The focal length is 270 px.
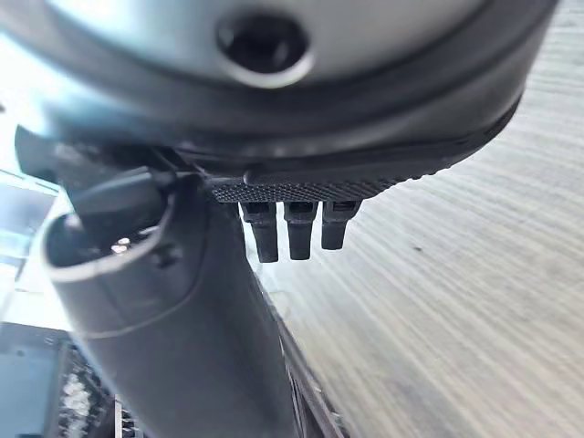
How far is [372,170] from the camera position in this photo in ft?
0.208

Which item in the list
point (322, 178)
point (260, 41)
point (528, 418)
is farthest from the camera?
point (528, 418)

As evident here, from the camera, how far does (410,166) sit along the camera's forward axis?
0.063 metres

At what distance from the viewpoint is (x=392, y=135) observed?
0.180ft

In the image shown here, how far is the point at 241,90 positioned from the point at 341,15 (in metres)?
0.019

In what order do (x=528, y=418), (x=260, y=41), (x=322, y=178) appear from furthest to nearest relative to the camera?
1. (x=528, y=418)
2. (x=322, y=178)
3. (x=260, y=41)

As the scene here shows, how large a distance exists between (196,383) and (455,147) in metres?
0.078

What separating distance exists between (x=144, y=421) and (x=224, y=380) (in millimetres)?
18

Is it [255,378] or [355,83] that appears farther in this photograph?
[255,378]

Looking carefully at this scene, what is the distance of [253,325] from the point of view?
0.229 ft

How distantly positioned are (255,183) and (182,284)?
26mm

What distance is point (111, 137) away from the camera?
0.160ft

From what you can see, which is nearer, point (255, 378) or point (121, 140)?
point (121, 140)

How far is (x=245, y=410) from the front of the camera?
0.071 m

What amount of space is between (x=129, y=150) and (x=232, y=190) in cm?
2.5

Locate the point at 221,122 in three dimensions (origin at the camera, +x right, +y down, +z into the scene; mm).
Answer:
(-13, -19, 49)

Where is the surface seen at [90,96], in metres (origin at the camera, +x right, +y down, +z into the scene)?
(-0.032, -0.021, 0.043)

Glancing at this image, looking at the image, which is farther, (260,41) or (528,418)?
(528,418)

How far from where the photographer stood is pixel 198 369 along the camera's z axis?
0.060 m

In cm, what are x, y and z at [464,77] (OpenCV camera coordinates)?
(3.0, -2.6, 4.7)

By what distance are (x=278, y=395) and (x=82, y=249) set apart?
0.210 ft

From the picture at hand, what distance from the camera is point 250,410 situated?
0.072 meters

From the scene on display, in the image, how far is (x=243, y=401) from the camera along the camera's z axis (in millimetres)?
70
